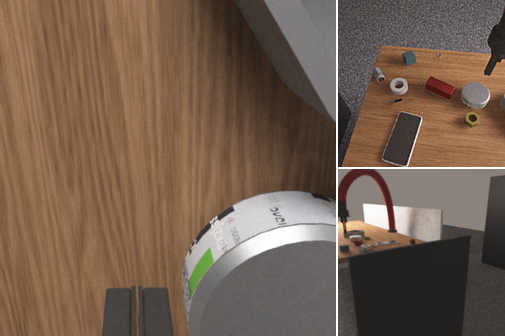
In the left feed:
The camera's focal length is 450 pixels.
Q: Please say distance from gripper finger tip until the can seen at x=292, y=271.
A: Looks like 0.060 meters.
